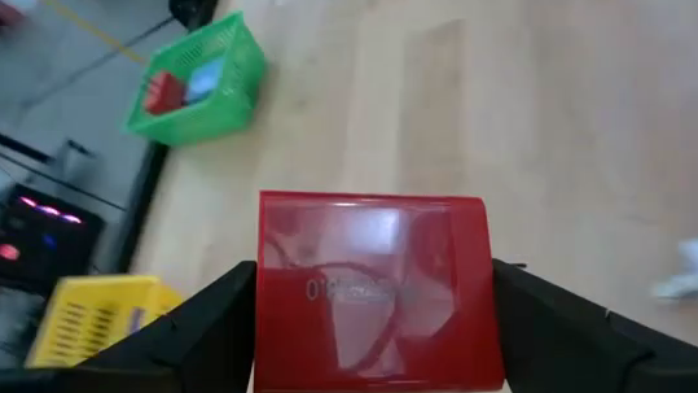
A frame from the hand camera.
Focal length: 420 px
> Please tell me the depth of the red block at x=373, y=293 as seen from the camera. (Unit: cm)
Close to 9.3 cm.
> From the camera's point of view, is point x=163, y=302 or point x=562, y=273 farther away?
My answer is point x=163, y=302.
> Let me know the depth of point x=437, y=241. (Unit: cm)
I'd estimate 9.9 cm.
> Point x=396, y=46 and point x=17, y=187: how much farther off is the second one? (Unit: cm)
Looks like 174.3 cm.
> What's the length of the vector from the red block at x=373, y=293 to point x=396, y=46? (Unit: cm)
roughly 30.6 cm
> Quick one: depth of point x=627, y=4? (Unit: cm)
It's about 26.3 cm away.
> In this picture, how far from the camera is point x=39, y=69? (Unit: cm)
Maybe 445.9 cm.
